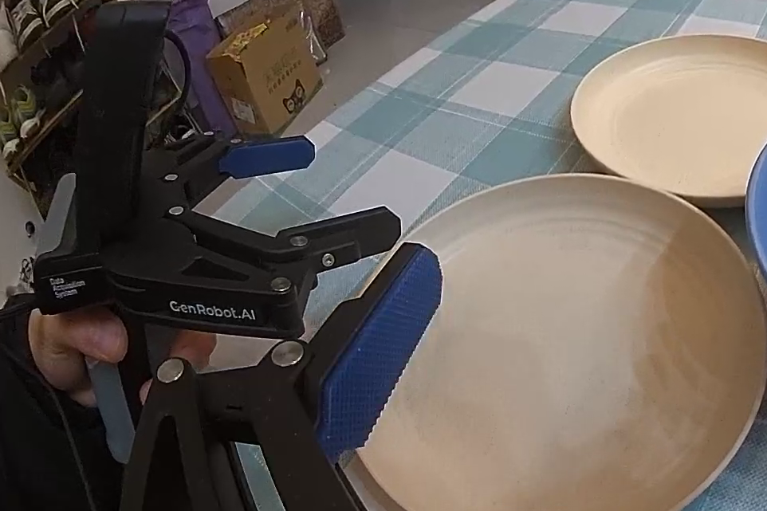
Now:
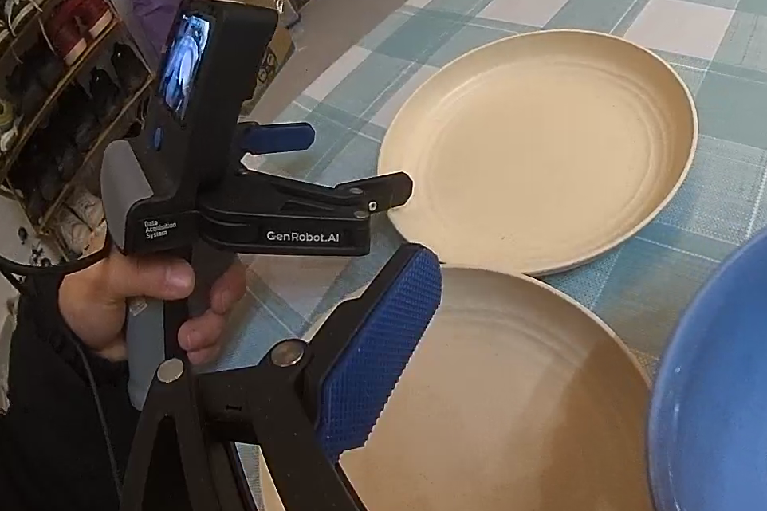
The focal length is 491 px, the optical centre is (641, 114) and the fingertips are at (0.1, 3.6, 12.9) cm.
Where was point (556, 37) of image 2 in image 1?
[610, 45]
